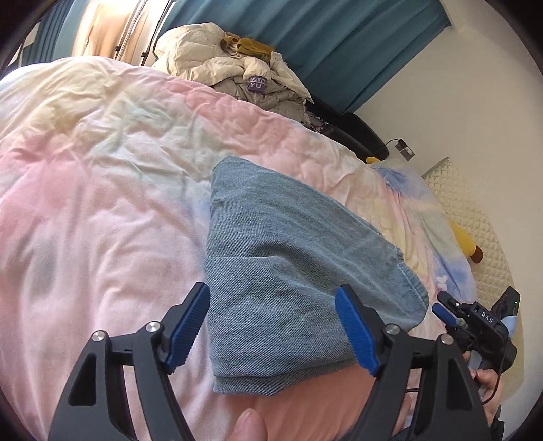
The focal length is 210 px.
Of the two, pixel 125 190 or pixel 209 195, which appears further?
pixel 209 195

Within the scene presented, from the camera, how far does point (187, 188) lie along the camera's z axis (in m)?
0.241

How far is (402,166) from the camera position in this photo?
0.967m

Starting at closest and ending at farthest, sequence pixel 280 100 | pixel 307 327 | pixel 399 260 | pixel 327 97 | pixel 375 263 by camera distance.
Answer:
pixel 307 327 → pixel 375 263 → pixel 399 260 → pixel 280 100 → pixel 327 97

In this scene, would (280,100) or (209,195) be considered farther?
(280,100)

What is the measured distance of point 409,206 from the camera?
844 mm

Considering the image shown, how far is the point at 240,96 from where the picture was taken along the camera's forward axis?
0.789 meters

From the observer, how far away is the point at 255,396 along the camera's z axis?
5.79 inches

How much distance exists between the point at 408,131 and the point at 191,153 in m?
1.686

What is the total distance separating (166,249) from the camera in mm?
181

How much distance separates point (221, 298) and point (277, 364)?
6.2 centimetres

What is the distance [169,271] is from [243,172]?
0.131 metres

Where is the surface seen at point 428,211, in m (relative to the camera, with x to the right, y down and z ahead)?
(0.750, -0.097, 0.784)

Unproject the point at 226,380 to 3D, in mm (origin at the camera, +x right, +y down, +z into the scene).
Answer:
(-30, 101, 112)

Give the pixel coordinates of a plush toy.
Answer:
[467, 243]

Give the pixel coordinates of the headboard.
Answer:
(475,210)

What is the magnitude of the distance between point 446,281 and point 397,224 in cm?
33.2

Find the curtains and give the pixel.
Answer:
(339, 44)

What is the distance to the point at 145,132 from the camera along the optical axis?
0.764 feet

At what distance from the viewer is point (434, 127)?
3.442ft
